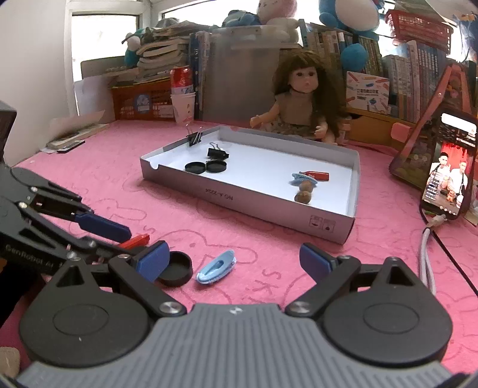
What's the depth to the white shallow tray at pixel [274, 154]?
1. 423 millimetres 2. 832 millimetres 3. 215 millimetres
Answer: 1. 423 millimetres
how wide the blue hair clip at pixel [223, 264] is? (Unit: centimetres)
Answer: 1.7 centimetres
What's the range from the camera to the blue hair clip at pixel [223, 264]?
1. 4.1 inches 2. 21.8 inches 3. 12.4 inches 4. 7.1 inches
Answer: 4. 7.1 inches
